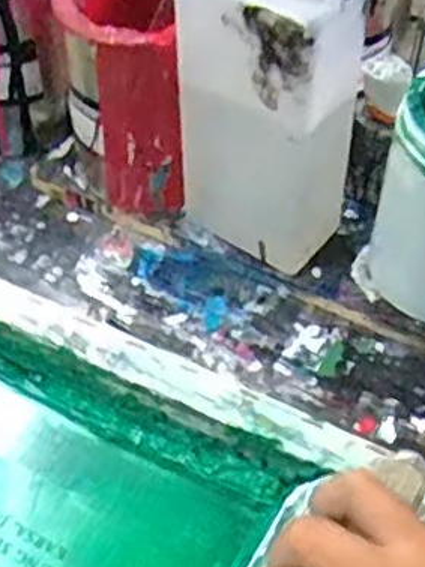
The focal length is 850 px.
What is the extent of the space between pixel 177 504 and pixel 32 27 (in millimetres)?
338

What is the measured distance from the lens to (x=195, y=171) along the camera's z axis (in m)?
0.56

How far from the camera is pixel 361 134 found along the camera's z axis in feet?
1.88

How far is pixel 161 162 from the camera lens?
1.891 ft

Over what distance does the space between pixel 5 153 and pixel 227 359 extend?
254 millimetres

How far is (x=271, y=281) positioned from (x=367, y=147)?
0.368 feet

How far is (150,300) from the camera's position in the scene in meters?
0.57

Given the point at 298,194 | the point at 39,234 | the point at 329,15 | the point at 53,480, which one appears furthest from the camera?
the point at 39,234

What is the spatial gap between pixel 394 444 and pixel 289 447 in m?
0.09

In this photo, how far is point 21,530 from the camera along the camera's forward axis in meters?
0.46

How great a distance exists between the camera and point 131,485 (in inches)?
18.71

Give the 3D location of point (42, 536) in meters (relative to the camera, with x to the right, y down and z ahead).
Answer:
(-0.087, 0.131, 0.459)

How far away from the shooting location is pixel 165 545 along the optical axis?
0.45 m

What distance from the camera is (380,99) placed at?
0.55m

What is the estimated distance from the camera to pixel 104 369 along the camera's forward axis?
1.606 feet

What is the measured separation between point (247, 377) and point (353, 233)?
136mm

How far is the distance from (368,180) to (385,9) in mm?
125

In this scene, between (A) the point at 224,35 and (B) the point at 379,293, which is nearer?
(A) the point at 224,35

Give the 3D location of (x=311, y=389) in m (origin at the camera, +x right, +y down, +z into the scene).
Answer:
(0.061, 0.065, 0.527)

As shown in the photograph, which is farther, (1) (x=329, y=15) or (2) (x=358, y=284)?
(2) (x=358, y=284)

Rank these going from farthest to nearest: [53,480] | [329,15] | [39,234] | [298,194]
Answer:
[39,234], [298,194], [53,480], [329,15]

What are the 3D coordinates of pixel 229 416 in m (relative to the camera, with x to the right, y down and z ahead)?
(0.009, 0.071, 0.461)
